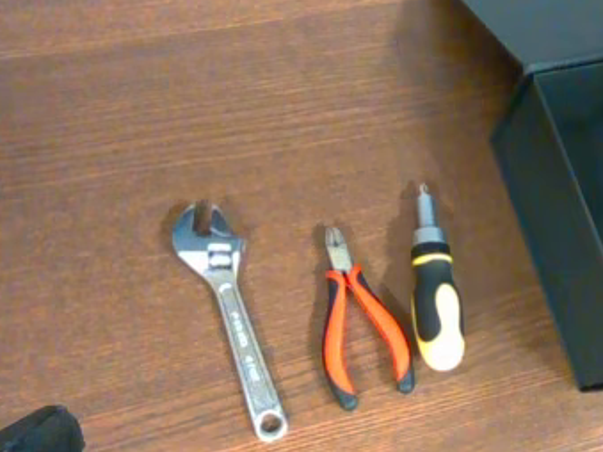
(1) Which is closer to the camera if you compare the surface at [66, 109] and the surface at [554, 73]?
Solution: the surface at [554, 73]
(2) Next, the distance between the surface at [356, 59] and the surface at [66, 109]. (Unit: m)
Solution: roughly 0.198 m
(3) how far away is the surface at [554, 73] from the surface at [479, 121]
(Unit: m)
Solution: roughly 0.084 m
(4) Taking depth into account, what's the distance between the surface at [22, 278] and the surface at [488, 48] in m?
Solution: roughly 0.349 m
